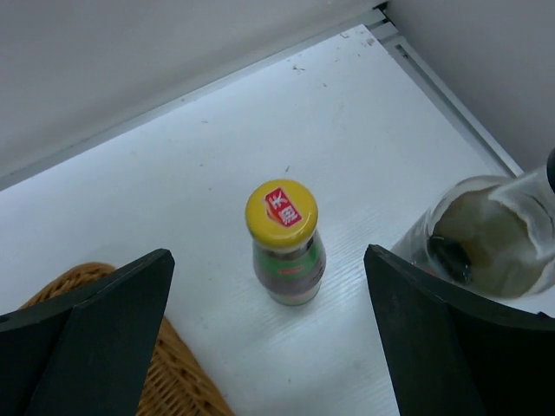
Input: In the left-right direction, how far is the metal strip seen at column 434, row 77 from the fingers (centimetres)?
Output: Best guess: 20.1cm to the right.
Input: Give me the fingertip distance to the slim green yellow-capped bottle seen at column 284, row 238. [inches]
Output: The gap is 0.4in.
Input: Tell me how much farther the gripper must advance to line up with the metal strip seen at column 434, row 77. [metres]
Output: Around 0.315m to go.
